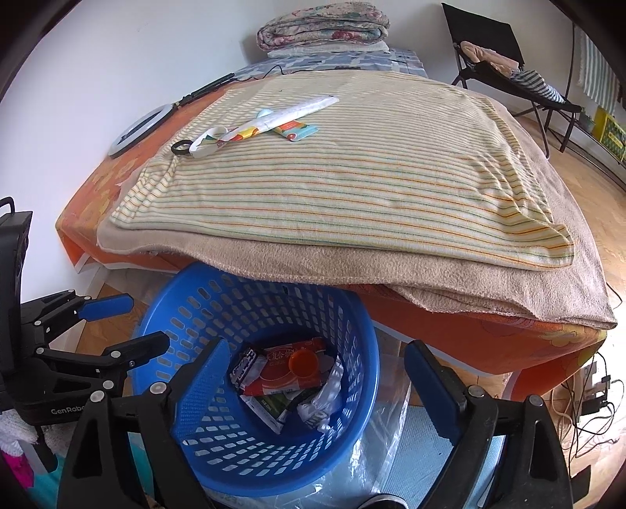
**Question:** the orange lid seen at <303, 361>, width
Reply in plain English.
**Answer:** The width of the orange lid seen at <303, 361> is 4.6 cm.

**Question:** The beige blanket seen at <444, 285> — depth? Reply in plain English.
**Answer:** From the lens, the beige blanket seen at <444, 285> is about 13.8 cm away.

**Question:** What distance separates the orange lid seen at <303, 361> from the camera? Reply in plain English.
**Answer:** The scene depth at the orange lid seen at <303, 361> is 35.7 cm.

